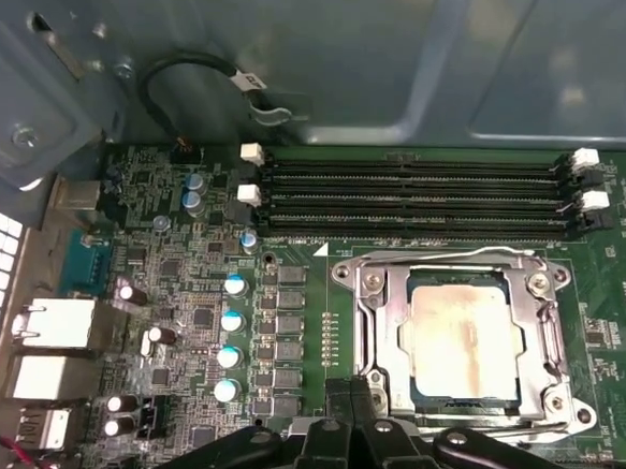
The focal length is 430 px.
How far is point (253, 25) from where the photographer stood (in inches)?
5.58

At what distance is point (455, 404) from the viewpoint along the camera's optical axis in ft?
0.532

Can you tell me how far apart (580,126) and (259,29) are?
147 millimetres

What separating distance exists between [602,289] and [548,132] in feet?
0.242

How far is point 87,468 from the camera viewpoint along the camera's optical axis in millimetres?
160

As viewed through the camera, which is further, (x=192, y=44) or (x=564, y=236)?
(x=564, y=236)

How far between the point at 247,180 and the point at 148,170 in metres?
0.054

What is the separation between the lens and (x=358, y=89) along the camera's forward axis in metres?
0.171

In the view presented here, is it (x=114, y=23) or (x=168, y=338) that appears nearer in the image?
(x=114, y=23)

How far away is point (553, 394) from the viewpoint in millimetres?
159

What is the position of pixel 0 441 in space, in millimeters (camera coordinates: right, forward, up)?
(-100, 139, -67)

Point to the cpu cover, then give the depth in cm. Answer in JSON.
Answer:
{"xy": [374, 328], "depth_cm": 17.1}

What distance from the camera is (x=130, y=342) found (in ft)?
0.576

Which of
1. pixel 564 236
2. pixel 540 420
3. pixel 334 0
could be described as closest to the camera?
pixel 334 0

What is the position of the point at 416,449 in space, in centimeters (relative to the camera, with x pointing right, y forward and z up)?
(2.5, 10.1, -5.1)

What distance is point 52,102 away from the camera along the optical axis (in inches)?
5.22

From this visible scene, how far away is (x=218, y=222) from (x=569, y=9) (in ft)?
0.498

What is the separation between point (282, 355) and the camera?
166 millimetres
